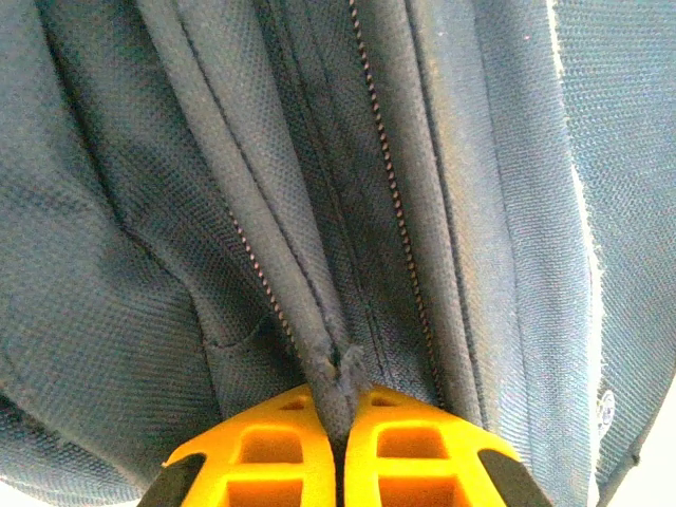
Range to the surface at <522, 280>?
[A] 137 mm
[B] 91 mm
B
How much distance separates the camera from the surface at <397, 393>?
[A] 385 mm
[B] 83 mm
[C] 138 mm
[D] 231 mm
B
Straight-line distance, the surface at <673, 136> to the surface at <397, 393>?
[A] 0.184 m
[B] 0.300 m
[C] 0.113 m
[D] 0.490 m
C
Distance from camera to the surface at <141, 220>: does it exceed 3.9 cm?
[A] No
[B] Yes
B
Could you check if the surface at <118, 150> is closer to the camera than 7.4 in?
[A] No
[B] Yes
B
